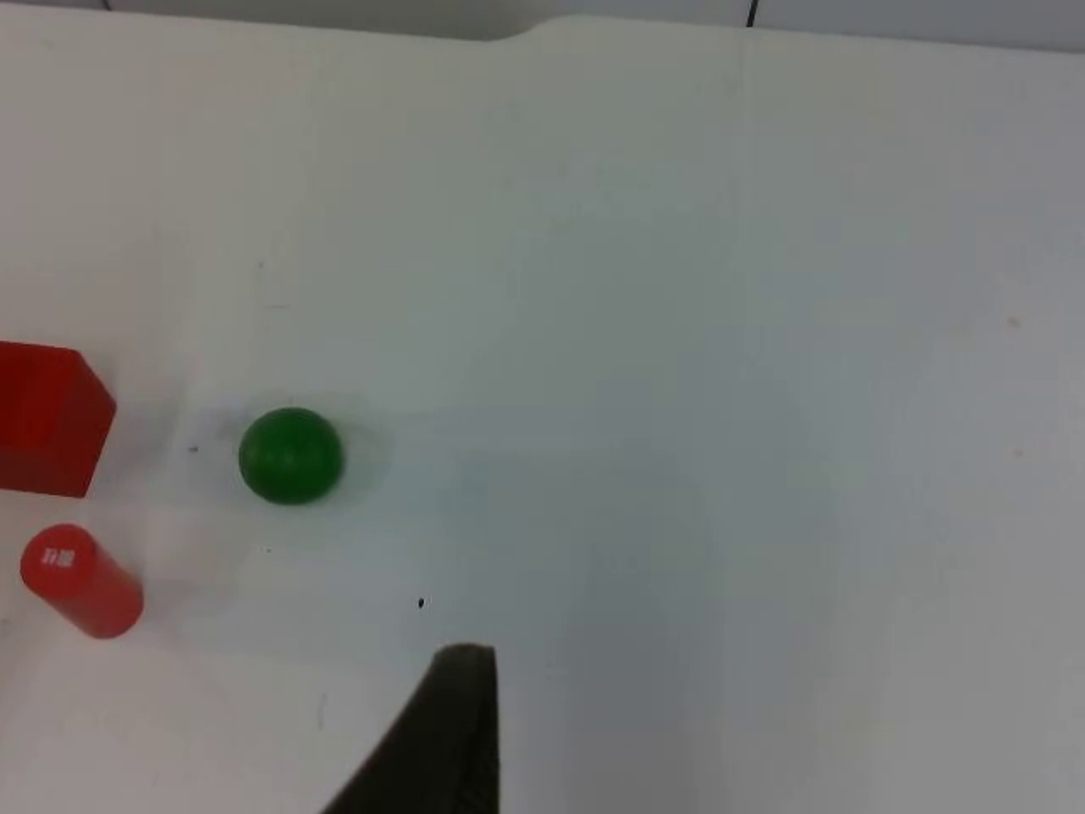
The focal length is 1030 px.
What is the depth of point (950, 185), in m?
0.573
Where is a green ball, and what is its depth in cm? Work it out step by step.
Position in the image: (290, 455)
Edges: (238, 456), (344, 456)
Apparent span = 344 - 238 = 106 px
Real span ≈ 4.5 cm
Depth = focal length × real span / apparent span = 1030 × 4.5 / 106 = 43.7 cm
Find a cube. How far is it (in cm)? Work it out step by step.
Position in the image: (50, 416)
Edges: (57, 348), (57, 494)
Apparent span = 494 - 348 = 146 px
Real span ≈ 6.5 cm
Depth = focal length × real span / apparent span = 1030 × 6.5 / 146 = 45.9 cm
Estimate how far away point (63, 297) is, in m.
0.518
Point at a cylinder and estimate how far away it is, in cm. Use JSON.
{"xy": [77, 582], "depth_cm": 38.8}
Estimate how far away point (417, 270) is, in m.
0.534
